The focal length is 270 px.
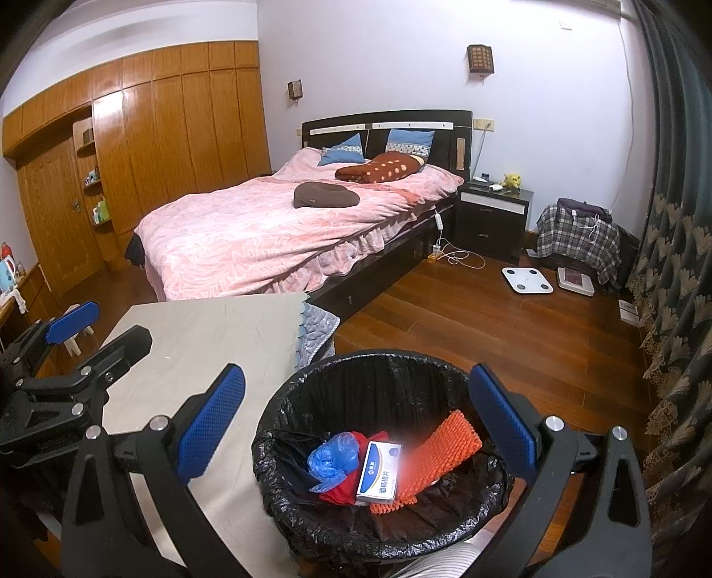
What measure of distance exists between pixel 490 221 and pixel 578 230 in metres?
0.639

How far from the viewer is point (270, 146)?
326.0cm

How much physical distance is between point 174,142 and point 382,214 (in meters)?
2.810

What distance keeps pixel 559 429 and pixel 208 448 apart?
4.74 inches

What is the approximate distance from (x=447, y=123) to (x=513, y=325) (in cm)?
158.9

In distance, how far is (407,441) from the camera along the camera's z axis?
16.50 inches

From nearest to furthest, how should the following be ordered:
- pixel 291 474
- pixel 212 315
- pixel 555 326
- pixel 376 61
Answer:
pixel 291 474 → pixel 212 315 → pixel 555 326 → pixel 376 61

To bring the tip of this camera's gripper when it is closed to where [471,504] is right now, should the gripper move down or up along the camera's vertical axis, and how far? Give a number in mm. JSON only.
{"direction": "down", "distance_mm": 216}

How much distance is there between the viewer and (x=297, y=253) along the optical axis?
0.995m

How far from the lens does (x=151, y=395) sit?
38.1cm

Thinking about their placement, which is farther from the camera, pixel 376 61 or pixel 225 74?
pixel 225 74

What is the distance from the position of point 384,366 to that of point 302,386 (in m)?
0.140

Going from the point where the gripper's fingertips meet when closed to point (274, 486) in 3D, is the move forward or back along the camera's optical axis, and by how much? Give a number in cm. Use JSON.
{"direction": "forward", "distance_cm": 10.9}

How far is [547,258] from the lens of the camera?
1548mm

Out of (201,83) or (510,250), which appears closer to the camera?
(510,250)

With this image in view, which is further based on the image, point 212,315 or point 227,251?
point 227,251

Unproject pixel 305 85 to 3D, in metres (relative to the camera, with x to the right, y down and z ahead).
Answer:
(-0.591, -2.351, 2.411)

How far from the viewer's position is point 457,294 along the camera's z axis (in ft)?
4.700

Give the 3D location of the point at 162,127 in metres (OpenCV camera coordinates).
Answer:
(-2.220, -1.872, 2.079)

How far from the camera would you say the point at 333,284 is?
1.152m

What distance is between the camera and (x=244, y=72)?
2.495m

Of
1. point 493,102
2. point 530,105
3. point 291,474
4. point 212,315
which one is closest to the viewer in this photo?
point 291,474

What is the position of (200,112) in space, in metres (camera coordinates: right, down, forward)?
(-1.894, -2.160, 2.354)

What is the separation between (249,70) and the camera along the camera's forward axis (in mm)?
2528

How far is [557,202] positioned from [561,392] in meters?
1.290

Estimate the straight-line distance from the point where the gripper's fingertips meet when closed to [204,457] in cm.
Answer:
8.3

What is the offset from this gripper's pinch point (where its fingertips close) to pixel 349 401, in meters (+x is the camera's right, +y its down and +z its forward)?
(-0.015, 0.152, 0.314)
